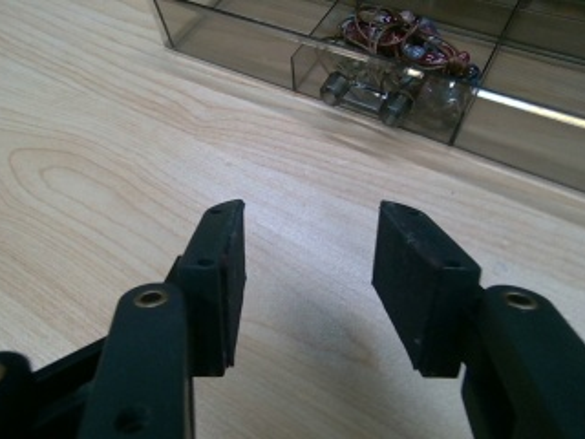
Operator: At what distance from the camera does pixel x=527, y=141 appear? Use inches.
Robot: 6.2
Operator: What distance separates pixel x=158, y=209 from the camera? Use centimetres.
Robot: 15.1
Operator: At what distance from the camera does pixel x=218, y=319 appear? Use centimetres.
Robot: 7.2
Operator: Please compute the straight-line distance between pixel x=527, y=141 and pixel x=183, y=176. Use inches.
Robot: 5.4
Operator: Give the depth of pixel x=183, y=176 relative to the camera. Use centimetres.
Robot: 15.9
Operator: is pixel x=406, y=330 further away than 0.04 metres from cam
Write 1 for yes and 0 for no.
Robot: 1
